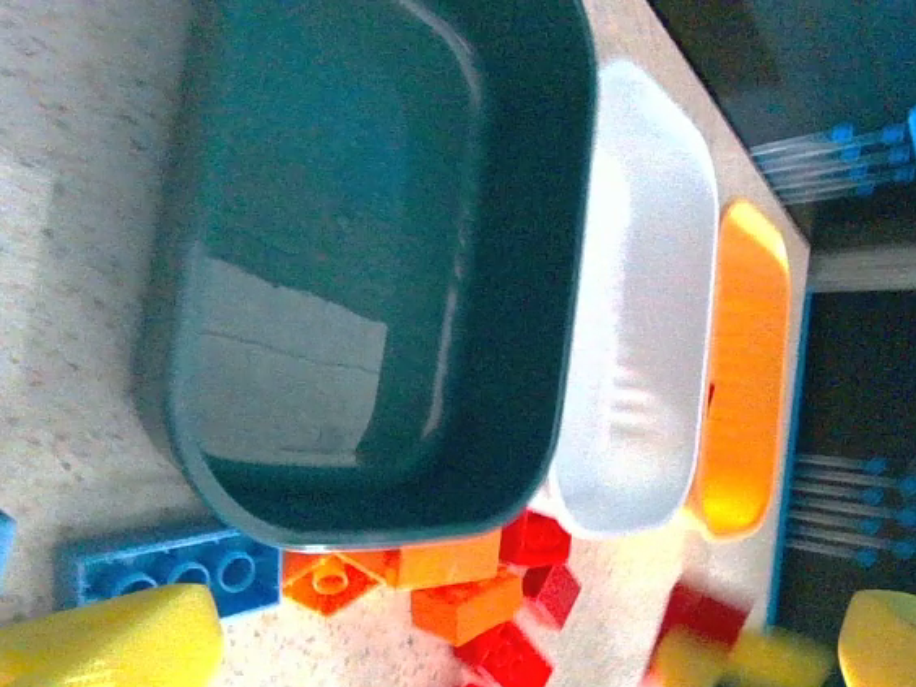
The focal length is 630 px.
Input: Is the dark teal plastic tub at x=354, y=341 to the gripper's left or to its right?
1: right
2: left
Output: 2
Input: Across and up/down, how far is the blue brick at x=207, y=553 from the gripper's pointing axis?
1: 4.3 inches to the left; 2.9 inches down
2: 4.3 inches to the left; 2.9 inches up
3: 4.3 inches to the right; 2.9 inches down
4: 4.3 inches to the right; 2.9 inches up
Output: 1
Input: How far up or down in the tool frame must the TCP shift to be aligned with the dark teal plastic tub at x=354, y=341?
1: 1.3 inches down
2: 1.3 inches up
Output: 1
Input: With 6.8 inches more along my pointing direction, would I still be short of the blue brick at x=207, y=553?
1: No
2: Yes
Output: 1
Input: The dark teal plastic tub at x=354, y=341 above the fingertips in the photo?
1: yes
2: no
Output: 1
